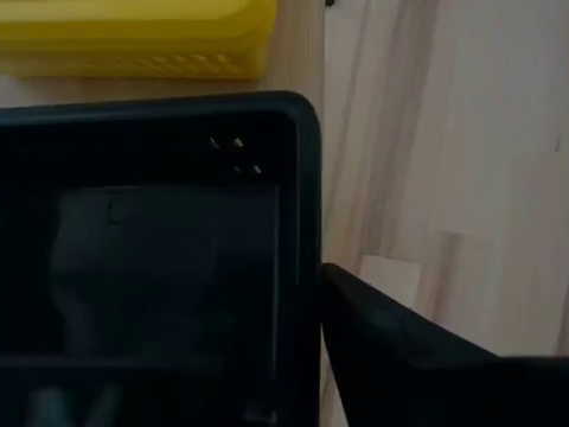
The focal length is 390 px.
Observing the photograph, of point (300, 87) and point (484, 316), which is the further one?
point (484, 316)

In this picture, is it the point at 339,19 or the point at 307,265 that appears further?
the point at 339,19

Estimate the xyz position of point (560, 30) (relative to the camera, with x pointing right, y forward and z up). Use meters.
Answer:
(0.185, 0.271, 0.123)

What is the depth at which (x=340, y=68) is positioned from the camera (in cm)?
28.9

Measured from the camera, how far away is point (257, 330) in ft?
0.485

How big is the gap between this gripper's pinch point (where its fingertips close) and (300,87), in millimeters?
78

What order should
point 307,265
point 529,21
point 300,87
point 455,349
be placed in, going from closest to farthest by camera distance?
point 455,349, point 307,265, point 300,87, point 529,21

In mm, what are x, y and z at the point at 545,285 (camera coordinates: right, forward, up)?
(176, 269, -49)

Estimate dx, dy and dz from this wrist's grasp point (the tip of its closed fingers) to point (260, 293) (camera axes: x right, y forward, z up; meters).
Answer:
(-0.012, 0.040, -0.011)

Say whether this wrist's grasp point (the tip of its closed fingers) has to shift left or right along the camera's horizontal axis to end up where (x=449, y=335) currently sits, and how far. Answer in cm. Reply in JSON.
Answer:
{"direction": "right", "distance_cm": 2.6}

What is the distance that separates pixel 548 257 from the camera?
0.883 ft

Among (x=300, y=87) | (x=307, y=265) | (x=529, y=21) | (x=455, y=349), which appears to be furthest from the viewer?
(x=529, y=21)

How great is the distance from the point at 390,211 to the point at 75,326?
21.3 centimetres

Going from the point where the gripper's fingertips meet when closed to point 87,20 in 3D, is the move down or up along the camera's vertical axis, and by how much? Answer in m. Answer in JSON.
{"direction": "up", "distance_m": 0.067}

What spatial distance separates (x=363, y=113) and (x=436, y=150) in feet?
0.190

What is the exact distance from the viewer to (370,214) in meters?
0.284

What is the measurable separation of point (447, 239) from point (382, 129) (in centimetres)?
9.0

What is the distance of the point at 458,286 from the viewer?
276 mm

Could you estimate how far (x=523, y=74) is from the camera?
0.273 metres

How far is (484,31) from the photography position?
0.908 feet

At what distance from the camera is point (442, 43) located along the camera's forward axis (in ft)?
0.919

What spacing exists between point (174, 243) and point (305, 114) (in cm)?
9.1

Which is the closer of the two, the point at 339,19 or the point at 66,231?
the point at 66,231

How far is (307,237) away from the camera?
0.087 metres

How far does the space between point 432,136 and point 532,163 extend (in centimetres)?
6.8

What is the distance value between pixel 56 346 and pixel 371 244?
0.208 metres

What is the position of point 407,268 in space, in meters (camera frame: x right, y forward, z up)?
(0.087, 0.281, -0.040)
